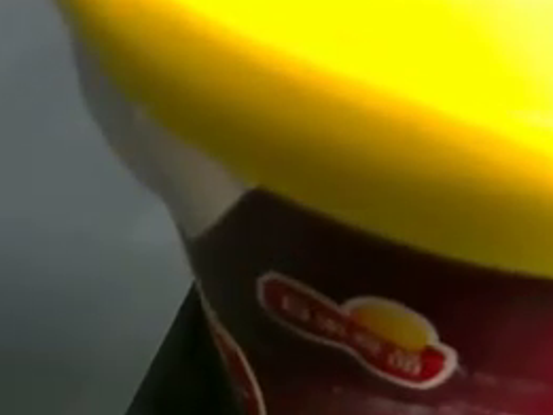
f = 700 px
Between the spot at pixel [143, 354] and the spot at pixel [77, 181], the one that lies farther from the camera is the spot at pixel [77, 181].
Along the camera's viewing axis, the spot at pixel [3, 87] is 30.6 cm out.
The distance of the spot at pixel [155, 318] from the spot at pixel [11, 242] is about 6.3 cm.
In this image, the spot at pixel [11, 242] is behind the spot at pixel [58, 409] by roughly 3.6 cm.
